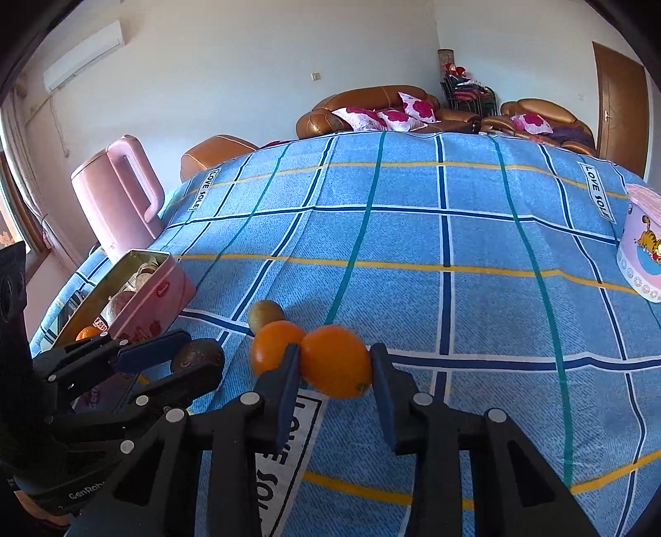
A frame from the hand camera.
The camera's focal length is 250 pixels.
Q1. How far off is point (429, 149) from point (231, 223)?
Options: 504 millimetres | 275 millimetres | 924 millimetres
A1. 275 millimetres

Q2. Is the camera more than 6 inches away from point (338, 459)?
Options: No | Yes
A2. No

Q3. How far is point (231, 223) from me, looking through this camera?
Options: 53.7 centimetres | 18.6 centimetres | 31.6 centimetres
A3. 31.6 centimetres

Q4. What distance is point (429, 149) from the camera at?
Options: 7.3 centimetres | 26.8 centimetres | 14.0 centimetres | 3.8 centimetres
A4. 26.8 centimetres

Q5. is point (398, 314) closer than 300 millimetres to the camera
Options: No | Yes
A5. Yes

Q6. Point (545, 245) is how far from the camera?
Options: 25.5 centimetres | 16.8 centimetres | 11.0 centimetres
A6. 16.8 centimetres

